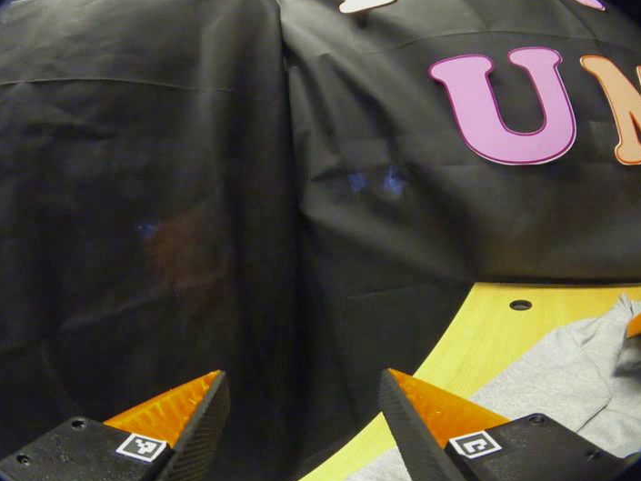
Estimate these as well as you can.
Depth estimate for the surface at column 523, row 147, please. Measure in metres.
The depth is 0.513 m.
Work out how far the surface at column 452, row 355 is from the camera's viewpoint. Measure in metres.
Depth: 0.440 m.
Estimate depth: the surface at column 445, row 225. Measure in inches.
Around 27.1 in.
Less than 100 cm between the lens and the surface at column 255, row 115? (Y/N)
Y
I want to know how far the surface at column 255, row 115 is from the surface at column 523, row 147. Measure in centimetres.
I get 60.9 cm.
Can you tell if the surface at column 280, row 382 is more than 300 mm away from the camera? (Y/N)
Y
